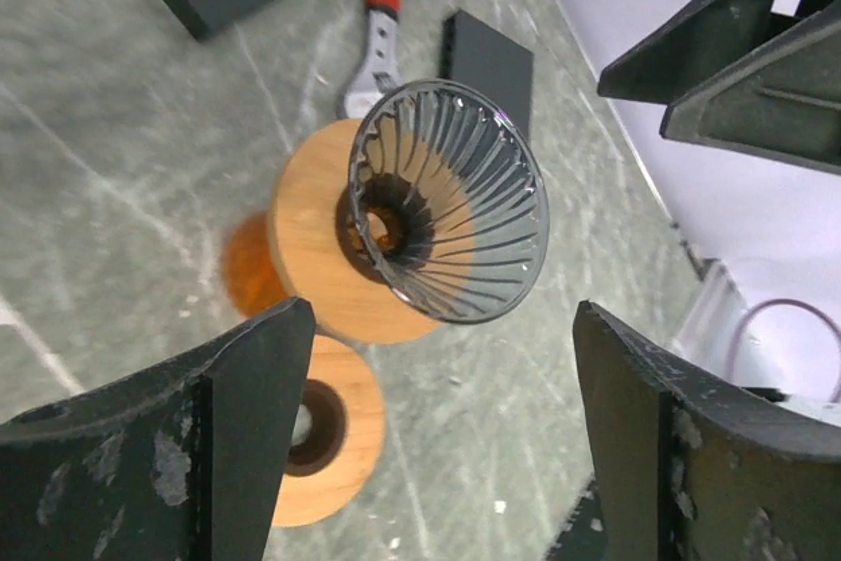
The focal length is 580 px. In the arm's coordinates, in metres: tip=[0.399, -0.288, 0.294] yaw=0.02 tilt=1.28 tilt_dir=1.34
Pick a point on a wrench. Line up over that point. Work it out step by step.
Wrench: pixel (376, 74)
Going straight down, the gripper lands at: (170, 370)
Error right in the image ≈ 0.117 m
Error up in the image ≈ 0.247 m
Image right, in the arm's axes = (cos(yaw), sin(yaw)) = (cos(0.02), sin(0.02)) = (1.000, 0.020)
Image up, in the arm's axes = (-sin(yaw), cos(yaw)) = (-0.020, 1.000)
Move = error right · image right + error up · image up = 0.117 · (1.000, 0.020) + 0.247 · (-0.020, 1.000) = (0.112, 0.249) m
Goal = tip + move = (0.399, -0.288) + (0.112, 0.249) = (0.511, -0.039) m
Length of the move = √(0.112² + 0.249²) = 0.273 m
Lined up before moving (within 0.02 m)? 0.273 ≥ 0.02, so no
